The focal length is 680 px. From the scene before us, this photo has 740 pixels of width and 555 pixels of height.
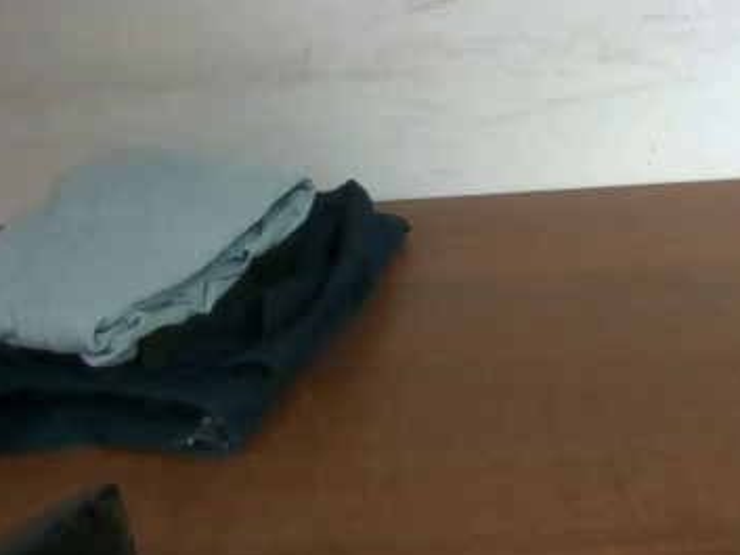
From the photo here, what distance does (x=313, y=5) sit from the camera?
0.562 metres

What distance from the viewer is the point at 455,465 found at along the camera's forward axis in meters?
0.335

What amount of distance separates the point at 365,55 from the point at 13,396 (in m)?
0.360

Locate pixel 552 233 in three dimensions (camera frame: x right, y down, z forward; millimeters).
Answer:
(147, -35, 533)

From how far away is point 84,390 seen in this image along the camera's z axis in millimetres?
390

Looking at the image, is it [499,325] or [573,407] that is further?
[499,325]

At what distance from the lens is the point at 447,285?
0.486 metres

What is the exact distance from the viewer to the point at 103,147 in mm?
657

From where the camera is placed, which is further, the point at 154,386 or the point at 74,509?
the point at 154,386

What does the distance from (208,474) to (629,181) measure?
0.433 meters

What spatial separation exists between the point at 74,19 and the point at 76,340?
339mm

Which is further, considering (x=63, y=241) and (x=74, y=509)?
(x=63, y=241)

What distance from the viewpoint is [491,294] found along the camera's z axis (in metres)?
0.468

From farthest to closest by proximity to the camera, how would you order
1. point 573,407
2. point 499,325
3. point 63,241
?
point 63,241 → point 499,325 → point 573,407

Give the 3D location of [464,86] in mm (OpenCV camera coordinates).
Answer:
(81, -163, 575)

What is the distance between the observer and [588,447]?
0.330m

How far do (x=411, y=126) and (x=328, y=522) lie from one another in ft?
1.237

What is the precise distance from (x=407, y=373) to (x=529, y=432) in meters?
0.088

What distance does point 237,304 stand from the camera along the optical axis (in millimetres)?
432

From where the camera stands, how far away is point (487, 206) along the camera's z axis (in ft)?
1.951

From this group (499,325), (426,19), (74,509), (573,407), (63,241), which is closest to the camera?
(74,509)

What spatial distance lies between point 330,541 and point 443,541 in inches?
2.01

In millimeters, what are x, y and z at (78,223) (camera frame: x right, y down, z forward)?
(-192, -36, 484)
